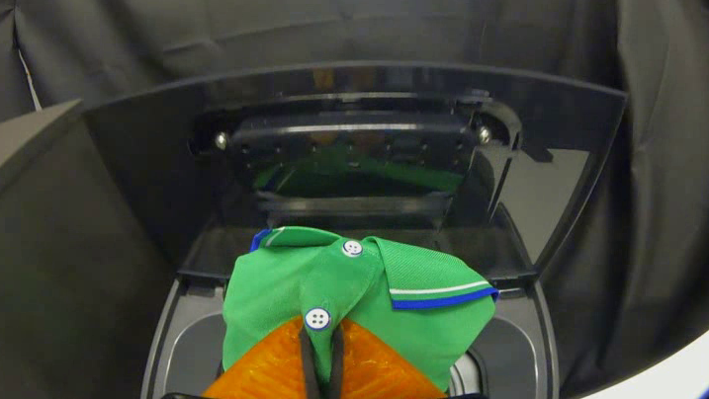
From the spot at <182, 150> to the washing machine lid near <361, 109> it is 12.2 centimeters.
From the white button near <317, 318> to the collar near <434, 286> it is 5.6 centimeters.
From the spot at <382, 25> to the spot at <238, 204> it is 57.6 centimeters.
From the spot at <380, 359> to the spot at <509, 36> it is 79.0 centimeters.
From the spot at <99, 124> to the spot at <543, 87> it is 28.9 centimeters.
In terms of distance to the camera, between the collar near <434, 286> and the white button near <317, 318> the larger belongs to the collar.
